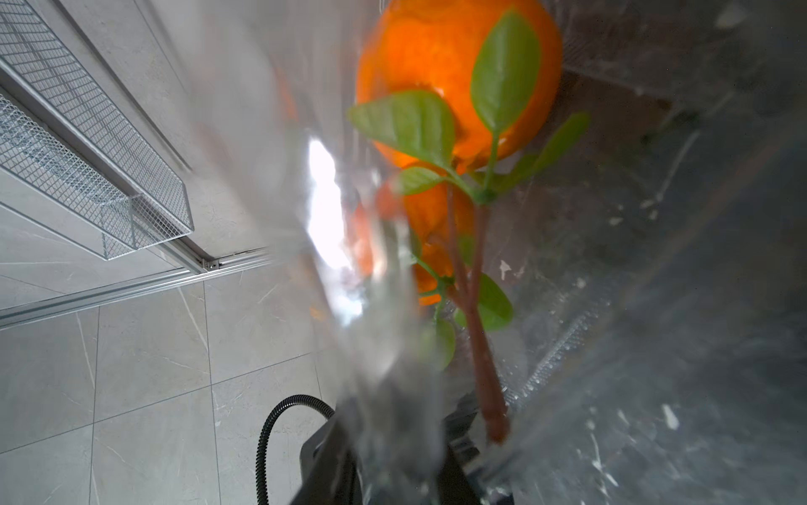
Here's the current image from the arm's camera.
Input: Could you estimate how far the orange at pixel (424, 44) is from the fingertips of the gripper (centimeters)? Format: JSON
Output: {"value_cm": 11.0}
